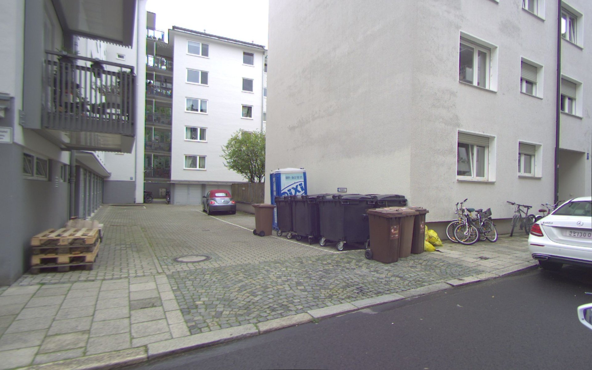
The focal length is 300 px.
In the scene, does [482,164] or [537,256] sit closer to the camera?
[537,256]

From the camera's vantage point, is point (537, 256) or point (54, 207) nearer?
point (537, 256)

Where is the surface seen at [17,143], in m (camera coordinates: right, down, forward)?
(-4.20, -0.63, 4.54)

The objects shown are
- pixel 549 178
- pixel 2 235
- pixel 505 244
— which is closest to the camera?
pixel 2 235

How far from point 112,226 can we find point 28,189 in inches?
230

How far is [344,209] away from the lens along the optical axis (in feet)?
23.8

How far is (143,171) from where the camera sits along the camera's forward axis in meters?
34.4

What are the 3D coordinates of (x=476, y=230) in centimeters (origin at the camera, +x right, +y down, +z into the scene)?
(498, 115, 849)

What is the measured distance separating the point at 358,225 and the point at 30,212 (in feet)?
21.3

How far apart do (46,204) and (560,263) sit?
992cm

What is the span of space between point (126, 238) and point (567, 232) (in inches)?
391

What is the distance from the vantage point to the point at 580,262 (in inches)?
196

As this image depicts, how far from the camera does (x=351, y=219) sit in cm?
736

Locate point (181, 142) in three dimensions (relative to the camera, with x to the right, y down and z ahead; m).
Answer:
(-11.68, -4.29, 30.25)

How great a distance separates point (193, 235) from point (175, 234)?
56cm

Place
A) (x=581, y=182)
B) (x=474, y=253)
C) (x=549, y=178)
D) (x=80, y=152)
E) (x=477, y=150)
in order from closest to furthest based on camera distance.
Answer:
(x=474, y=253)
(x=80, y=152)
(x=477, y=150)
(x=549, y=178)
(x=581, y=182)

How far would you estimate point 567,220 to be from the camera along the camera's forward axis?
17.1ft

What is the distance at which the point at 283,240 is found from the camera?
887 centimetres

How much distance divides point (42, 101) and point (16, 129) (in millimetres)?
541

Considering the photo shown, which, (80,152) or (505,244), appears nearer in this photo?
(505,244)

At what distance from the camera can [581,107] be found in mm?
13222

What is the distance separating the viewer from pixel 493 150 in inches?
393

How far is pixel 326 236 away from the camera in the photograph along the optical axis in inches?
316
